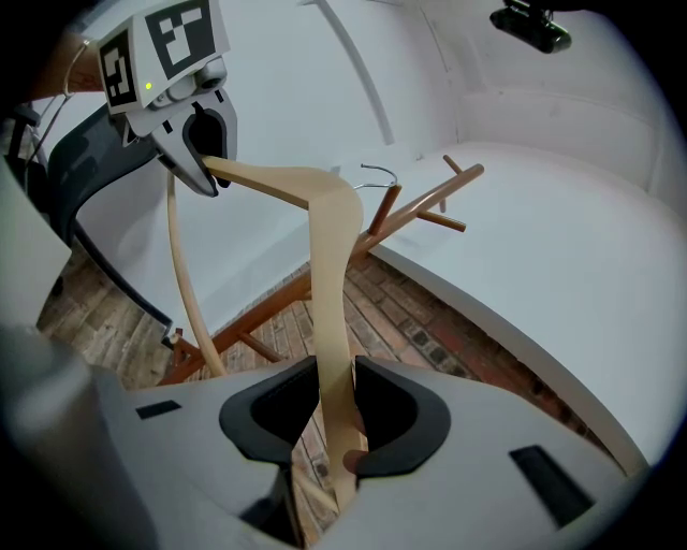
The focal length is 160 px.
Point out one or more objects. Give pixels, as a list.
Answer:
- hanger [329,268]

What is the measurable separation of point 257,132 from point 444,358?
1215 millimetres

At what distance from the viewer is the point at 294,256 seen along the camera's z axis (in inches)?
35.00

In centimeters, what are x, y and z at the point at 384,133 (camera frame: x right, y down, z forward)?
(27.9, -95.8, 88.2)

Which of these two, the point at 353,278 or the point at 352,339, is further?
the point at 353,278

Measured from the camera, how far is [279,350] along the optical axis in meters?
0.550

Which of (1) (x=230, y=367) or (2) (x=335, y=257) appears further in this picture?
(1) (x=230, y=367)

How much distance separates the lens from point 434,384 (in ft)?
0.200

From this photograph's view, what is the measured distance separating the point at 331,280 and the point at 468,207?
0.607m

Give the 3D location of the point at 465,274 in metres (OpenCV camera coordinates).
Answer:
(0.273, 0.000, 0.315)

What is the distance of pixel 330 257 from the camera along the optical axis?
4.50 inches

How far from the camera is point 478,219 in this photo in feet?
1.319

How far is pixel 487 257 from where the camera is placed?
31.2 centimetres

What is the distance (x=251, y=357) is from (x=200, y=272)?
21.88 inches

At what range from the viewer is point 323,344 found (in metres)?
0.100

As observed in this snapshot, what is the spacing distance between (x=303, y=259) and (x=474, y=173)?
0.849 m

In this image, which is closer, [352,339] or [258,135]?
[352,339]

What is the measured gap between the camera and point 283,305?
24.5 cm
